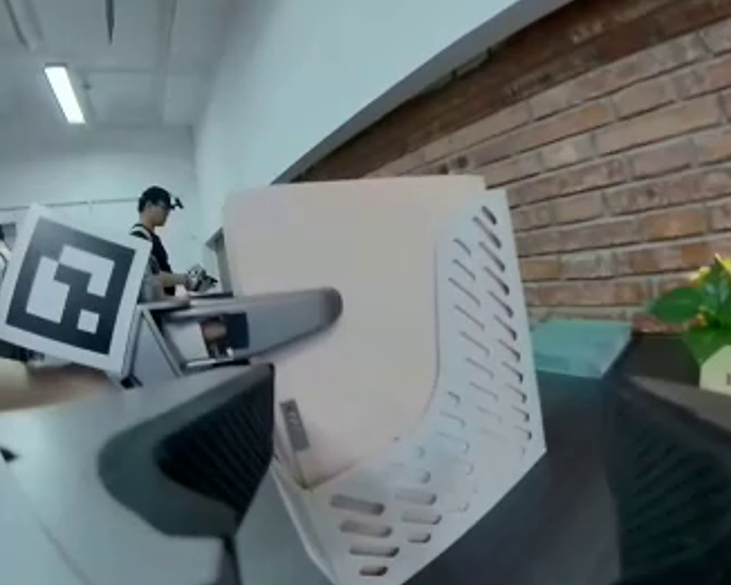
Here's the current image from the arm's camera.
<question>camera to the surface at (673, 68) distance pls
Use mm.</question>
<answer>334 mm</answer>
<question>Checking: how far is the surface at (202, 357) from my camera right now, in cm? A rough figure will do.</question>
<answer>19 cm</answer>
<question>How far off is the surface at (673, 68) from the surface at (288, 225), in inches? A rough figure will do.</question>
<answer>26 in</answer>
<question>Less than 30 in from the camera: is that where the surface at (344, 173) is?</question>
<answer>no</answer>
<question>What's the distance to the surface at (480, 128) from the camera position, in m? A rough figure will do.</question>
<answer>0.72 m</answer>
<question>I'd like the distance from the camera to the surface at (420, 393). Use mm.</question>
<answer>279 mm</answer>
